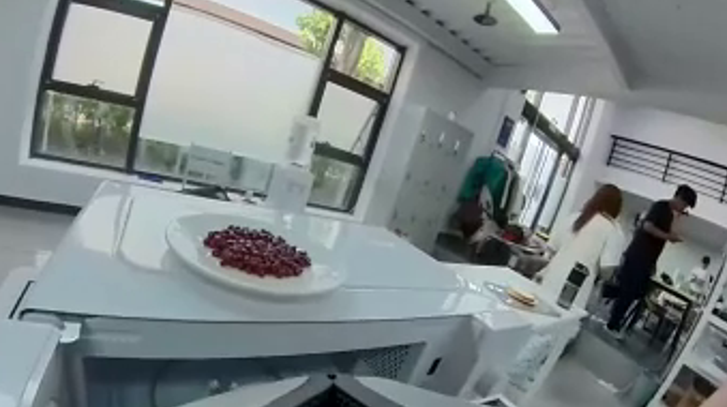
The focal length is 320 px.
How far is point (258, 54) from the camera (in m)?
3.053
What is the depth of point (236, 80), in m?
3.048
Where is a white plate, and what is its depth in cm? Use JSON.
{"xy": [187, 234], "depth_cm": 26.0}
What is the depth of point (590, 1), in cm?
170.2
